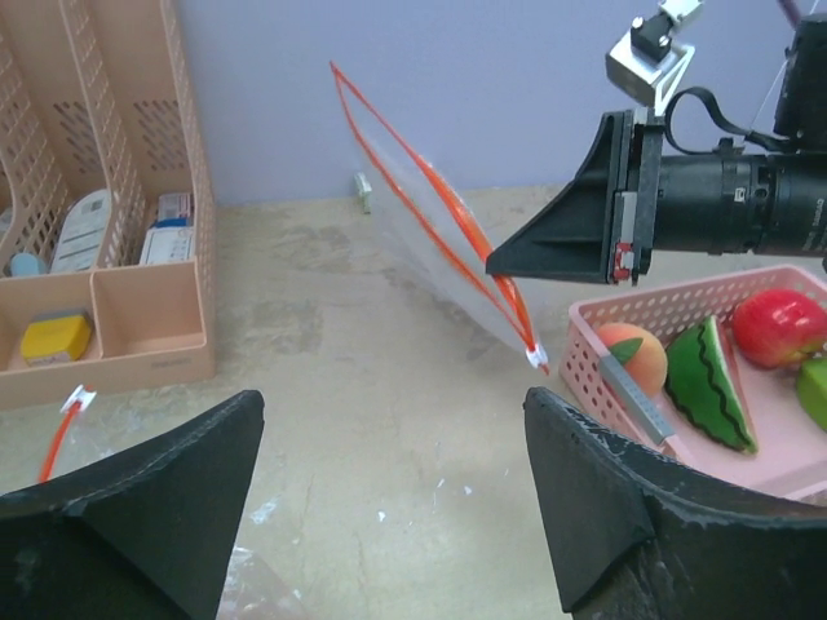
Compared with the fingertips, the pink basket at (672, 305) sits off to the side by 26.6 centimetres right.
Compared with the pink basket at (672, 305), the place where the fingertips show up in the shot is lower.
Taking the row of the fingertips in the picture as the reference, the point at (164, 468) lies below it.
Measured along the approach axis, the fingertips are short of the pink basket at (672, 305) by 26.6 centimetres.
